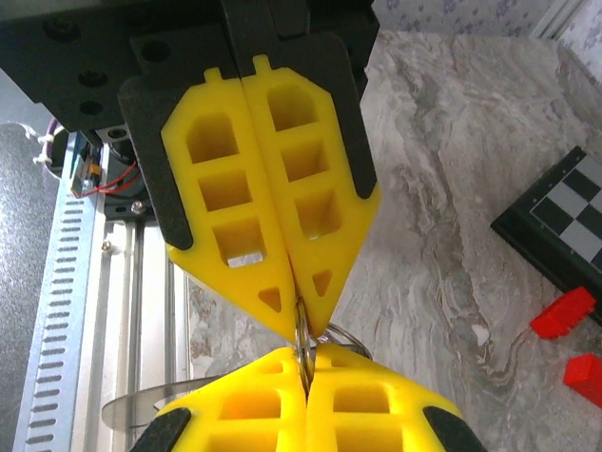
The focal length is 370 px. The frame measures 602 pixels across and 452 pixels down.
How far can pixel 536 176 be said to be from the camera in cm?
51.6

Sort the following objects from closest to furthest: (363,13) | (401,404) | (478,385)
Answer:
1. (401,404)
2. (363,13)
3. (478,385)

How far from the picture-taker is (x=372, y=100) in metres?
0.544

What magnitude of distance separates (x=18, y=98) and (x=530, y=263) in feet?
2.110

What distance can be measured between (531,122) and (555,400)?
413 millimetres

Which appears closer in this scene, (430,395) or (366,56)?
(430,395)

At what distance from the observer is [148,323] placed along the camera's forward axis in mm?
339

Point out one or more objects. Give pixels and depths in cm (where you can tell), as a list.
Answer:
- keyring (303, 342)
- marble table (444, 187): 47.8 cm

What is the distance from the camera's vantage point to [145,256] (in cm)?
37.2

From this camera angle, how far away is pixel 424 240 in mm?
433

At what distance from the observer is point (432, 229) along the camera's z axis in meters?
0.442

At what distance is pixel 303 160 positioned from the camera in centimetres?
8.8

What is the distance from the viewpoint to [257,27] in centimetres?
8.2

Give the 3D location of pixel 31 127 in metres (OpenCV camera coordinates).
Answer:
(-0.311, -0.114, 0.426)

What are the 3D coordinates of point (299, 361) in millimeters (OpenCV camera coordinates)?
(0, 30, 82)

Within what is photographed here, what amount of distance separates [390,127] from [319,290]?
1.557ft

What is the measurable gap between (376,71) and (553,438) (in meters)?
0.513

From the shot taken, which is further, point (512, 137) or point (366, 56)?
point (512, 137)
